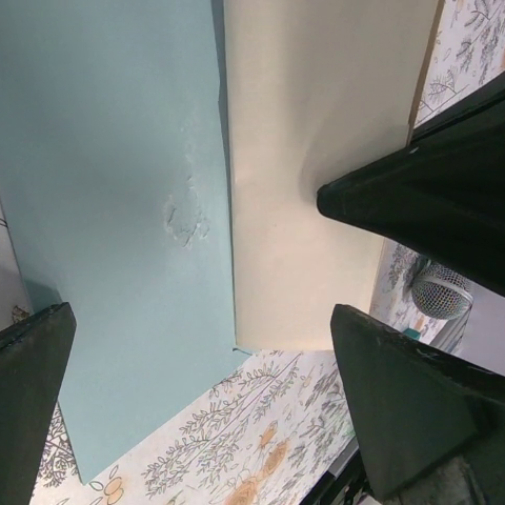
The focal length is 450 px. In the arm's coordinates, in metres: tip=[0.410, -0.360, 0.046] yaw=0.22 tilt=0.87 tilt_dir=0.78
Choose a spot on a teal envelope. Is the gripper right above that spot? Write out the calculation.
Teal envelope: at (94, 73)
Where the gripper would land: (133, 279)
Offset right in the picture: about -0.010 m
Offset up in the picture: about 0.073 m
Picture right, in the arm's axes = (cos(yaw), sin(yaw)) = (cos(0.22), sin(0.22)) = (0.976, 0.218)
Picture up, in the arm's axes = (-sin(yaw), cos(yaw)) = (-0.218, 0.976)
Move = offset right * picture right + offset up * picture up = -0.010 * (0.976, 0.218) + 0.073 * (-0.218, 0.976) = (-0.026, 0.069) m
Target = tip + move = (0.410, -0.360) + (-0.026, 0.069) = (0.384, -0.291) m
Distance to move = sqrt((-0.026)^2 + 0.069^2) = 0.074 m
Lined up (within 0.02 m)? 0.074 >= 0.02, so no
